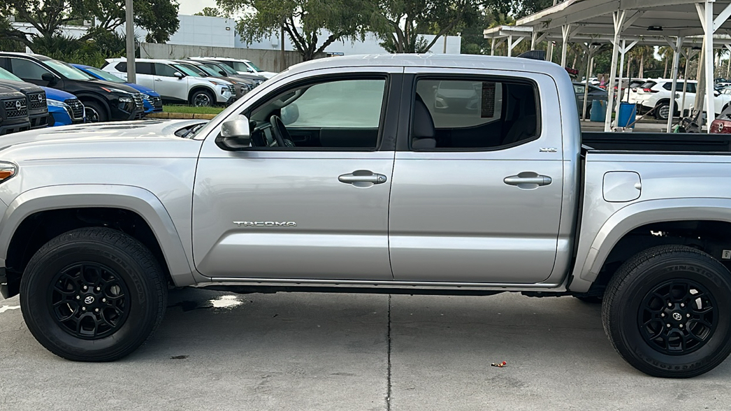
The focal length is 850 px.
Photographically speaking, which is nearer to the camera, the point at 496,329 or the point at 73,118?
the point at 496,329

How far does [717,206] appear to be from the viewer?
15.2 ft

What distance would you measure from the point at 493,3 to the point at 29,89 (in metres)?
41.5

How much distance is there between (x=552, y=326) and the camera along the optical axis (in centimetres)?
593

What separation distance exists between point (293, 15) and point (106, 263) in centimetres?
3961

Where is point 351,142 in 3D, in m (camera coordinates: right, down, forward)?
(-0.09, -0.44, 5.96)

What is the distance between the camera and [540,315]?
6182 mm

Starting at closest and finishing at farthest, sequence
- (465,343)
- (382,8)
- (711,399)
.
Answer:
(711,399) < (465,343) < (382,8)

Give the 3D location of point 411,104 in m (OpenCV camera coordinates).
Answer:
(0.27, -0.59, 4.97)

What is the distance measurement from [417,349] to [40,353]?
2307mm

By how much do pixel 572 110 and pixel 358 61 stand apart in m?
1.29

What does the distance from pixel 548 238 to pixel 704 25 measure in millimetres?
10347

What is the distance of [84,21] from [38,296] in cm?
4630

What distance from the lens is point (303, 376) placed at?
16.0ft

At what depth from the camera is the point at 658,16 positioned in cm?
1934

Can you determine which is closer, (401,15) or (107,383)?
(107,383)

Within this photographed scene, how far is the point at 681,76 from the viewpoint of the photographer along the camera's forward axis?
68.7 meters

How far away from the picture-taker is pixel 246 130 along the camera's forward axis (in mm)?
4703

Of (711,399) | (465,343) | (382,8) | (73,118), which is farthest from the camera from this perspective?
(382,8)

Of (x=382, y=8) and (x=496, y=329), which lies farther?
(x=382, y=8)

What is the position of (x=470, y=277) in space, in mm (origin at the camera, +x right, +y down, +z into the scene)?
(610, 419, 4887)

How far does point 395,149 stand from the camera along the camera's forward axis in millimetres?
4880

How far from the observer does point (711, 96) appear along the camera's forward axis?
1369cm
